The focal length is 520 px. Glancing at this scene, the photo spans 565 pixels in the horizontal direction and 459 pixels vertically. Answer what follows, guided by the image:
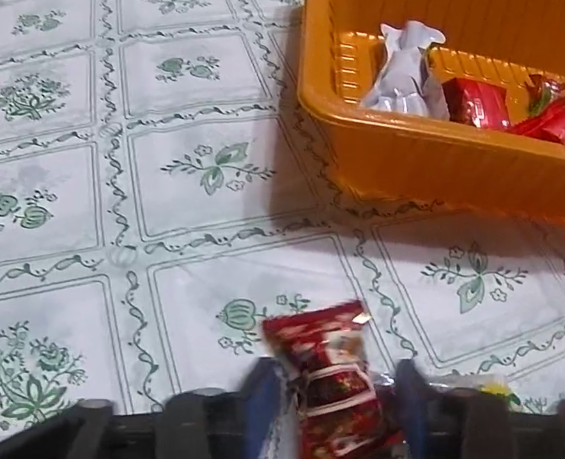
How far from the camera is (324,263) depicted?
0.226 metres

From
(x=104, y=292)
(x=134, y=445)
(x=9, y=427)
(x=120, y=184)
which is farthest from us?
(x=120, y=184)

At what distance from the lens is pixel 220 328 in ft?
0.664

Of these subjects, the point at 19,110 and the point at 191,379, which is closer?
the point at 191,379

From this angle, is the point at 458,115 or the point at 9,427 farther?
the point at 458,115

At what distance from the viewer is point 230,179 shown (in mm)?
251

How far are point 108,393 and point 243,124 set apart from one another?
0.521 feet

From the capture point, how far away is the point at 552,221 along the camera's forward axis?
0.257 metres

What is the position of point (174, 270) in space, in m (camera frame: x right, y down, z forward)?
(-0.046, 0.017, 0.217)

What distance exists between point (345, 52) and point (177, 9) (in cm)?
12.7

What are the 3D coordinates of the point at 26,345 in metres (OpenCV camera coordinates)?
(-0.104, 0.045, 0.188)

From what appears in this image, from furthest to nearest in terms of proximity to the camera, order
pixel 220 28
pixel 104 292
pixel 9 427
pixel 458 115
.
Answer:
pixel 220 28 → pixel 458 115 → pixel 104 292 → pixel 9 427

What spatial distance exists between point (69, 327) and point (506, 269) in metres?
0.199

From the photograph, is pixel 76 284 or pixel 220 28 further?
pixel 220 28

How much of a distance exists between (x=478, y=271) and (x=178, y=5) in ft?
0.911

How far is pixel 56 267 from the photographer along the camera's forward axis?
8.30 inches

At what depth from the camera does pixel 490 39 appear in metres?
0.348

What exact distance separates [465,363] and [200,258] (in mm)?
121

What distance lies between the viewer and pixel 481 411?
0.089 metres

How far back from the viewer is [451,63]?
34.5 centimetres

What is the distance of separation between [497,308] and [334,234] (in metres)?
0.083

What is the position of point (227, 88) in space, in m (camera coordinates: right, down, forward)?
(-0.033, -0.083, 0.296)

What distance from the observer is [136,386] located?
18.4 centimetres
